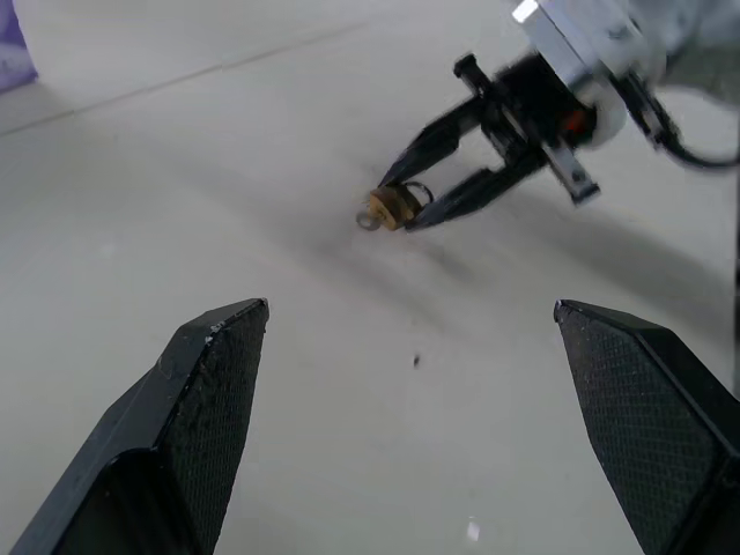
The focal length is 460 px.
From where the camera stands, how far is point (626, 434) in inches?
2.91

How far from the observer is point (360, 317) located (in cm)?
21.6

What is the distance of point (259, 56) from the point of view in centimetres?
33.9

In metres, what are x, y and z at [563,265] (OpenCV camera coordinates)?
(0.119, -0.009, 0.277)

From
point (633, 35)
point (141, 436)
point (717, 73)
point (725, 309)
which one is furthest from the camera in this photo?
point (725, 309)

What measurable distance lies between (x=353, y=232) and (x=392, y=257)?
0.084ft

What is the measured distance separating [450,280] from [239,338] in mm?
176

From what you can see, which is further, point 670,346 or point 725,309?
point 725,309

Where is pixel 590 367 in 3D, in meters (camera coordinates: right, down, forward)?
(0.042, 0.017, 0.087)

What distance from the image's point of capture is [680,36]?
0.210 metres

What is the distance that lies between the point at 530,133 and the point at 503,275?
8.0 cm

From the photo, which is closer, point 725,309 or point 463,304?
point 463,304

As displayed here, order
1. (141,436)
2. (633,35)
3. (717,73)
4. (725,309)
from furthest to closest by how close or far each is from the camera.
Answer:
(725,309) → (717,73) → (633,35) → (141,436)

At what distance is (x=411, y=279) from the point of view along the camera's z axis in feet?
0.785

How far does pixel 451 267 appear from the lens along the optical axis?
0.827 feet

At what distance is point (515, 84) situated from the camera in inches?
8.59

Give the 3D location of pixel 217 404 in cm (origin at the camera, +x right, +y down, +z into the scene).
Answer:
(-2.4, 2.0, 7.3)

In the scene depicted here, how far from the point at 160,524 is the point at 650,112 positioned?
0.215 m

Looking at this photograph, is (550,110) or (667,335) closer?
(667,335)

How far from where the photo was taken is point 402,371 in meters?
0.202

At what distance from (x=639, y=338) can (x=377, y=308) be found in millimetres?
153

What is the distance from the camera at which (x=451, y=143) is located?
9.98 inches

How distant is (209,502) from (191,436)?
1.3 centimetres
